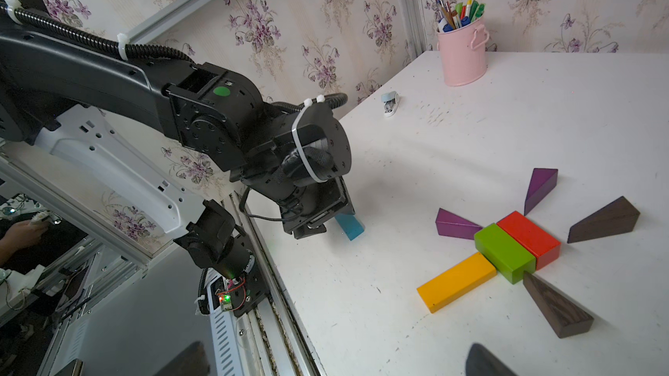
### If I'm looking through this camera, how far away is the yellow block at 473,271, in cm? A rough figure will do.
32 cm from the camera.

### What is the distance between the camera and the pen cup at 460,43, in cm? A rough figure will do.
I'd estimate 56 cm.

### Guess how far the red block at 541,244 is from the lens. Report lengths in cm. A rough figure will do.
About 29 cm.

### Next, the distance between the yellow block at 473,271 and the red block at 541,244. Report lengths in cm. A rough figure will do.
Straight line: 8 cm.

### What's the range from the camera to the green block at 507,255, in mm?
About 301 mm.

